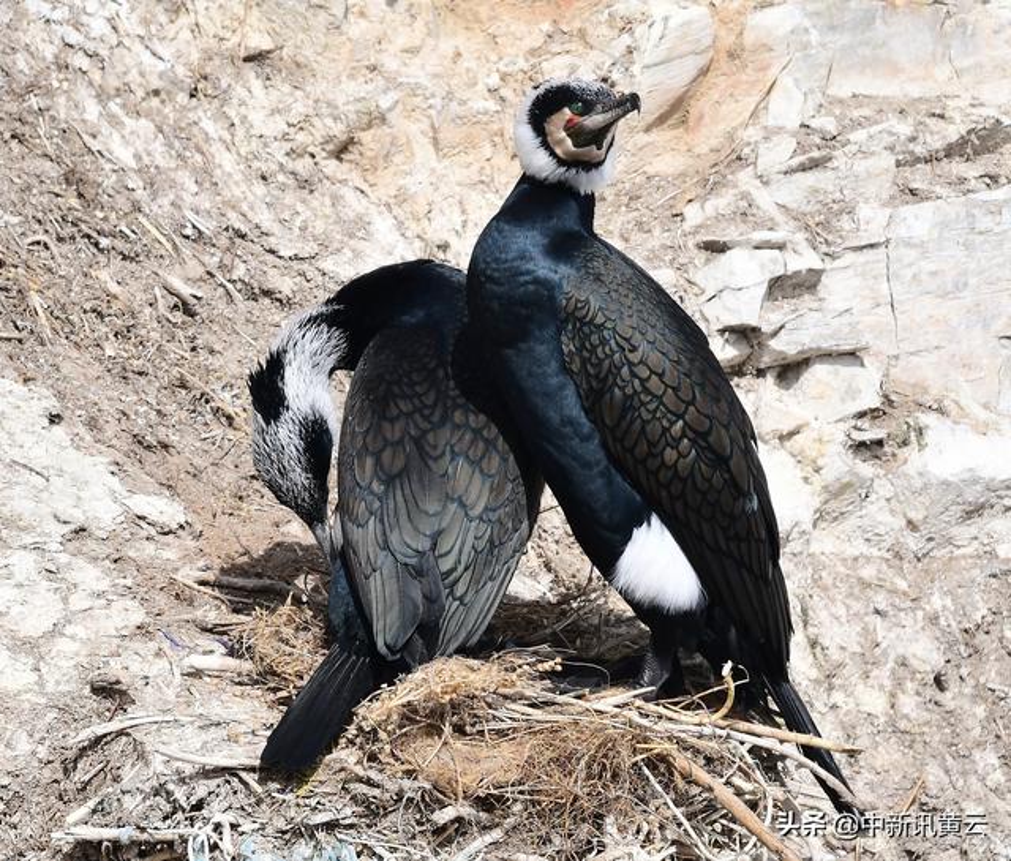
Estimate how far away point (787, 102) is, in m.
12.883
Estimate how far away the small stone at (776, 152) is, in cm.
1262.5
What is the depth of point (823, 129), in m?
12.727
